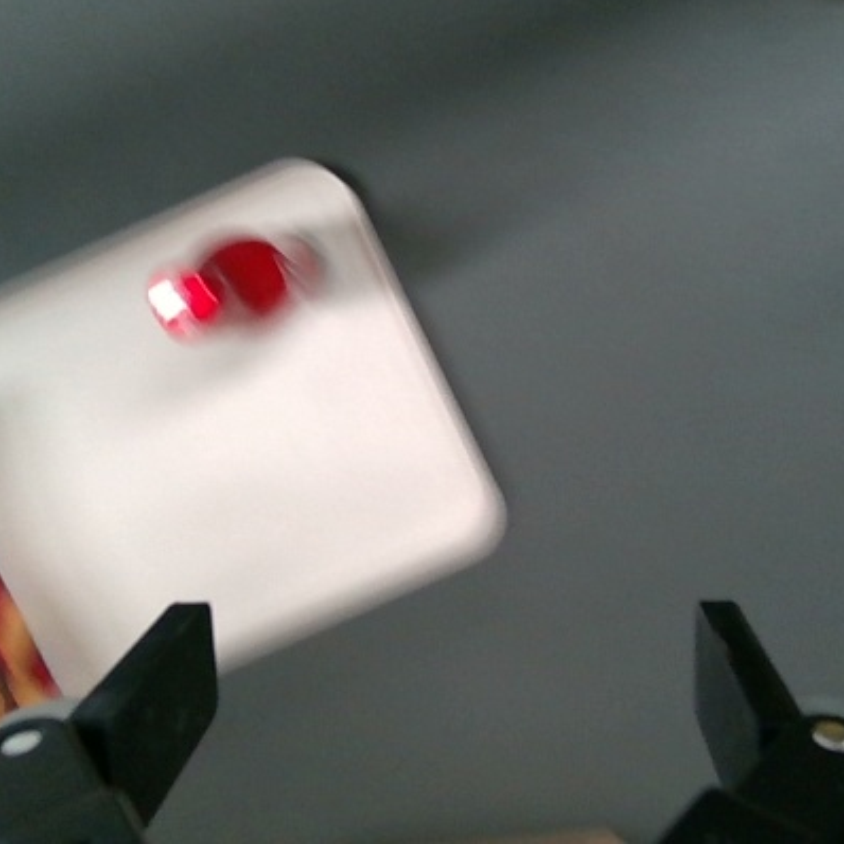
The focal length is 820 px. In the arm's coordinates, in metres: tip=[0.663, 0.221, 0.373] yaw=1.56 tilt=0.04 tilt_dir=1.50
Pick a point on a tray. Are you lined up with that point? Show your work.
Tray: at (278, 465)
Spot straight below the gripper: (461, 343)
Error right in the image ≈ -0.121 m
Error up in the image ≈ -0.077 m
Image right, in the arm's axes = (cos(yaw), sin(yaw)) = (cos(1.56), sin(1.56)) = (0.011, 1.000)
Image up, in the arm's axes = (-sin(yaw), cos(yaw)) = (-1.000, 0.011)
Move = error right * image right + error up * image up = -0.121 * (0.011, 1.000) + (-0.077) * (-1.000, 0.011) = (0.076, -0.122) m
Goal = tip + move = (0.663, 0.221) + (0.076, -0.122) = (0.739, 0.099) m
Length of the move = sqrt(0.076^2 + (-0.122)^2) = 0.144 m
Lined up (within 0.02 m)? 0.144 >= 0.02, so no
